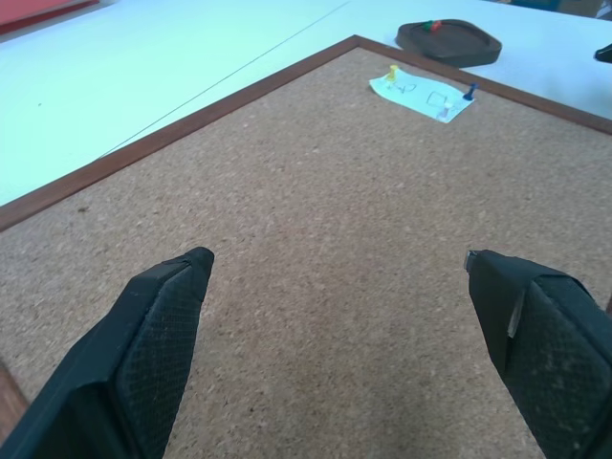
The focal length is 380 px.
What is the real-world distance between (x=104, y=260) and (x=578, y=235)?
258 millimetres

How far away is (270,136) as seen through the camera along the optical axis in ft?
0.887

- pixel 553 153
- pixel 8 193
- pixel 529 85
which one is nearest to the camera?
pixel 8 193

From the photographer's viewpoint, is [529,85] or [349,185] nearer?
[349,185]

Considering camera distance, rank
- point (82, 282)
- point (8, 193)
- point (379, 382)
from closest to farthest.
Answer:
1. point (379, 382)
2. point (82, 282)
3. point (8, 193)

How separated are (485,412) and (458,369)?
0.059ft

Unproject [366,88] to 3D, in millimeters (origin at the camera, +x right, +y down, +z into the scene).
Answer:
(51, -122, 321)

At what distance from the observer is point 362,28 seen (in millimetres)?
436

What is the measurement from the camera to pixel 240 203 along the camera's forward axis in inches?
8.78

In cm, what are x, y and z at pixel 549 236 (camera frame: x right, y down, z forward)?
(13.6, 0.3, 21.0)

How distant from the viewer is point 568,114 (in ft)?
0.964

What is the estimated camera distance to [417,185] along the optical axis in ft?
0.780

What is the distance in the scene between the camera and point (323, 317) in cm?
17.3

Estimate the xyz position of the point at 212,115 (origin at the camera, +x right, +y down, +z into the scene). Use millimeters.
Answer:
(-71, -89, 286)

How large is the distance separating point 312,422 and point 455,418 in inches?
2.13

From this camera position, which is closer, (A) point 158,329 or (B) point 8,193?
(A) point 158,329

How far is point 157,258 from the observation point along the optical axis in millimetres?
194

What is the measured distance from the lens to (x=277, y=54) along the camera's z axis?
38.2cm

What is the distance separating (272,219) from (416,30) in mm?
317

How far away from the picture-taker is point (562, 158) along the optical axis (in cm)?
26.0

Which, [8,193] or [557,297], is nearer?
[557,297]

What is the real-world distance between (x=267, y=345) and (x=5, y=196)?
0.637 ft

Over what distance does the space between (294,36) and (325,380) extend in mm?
382
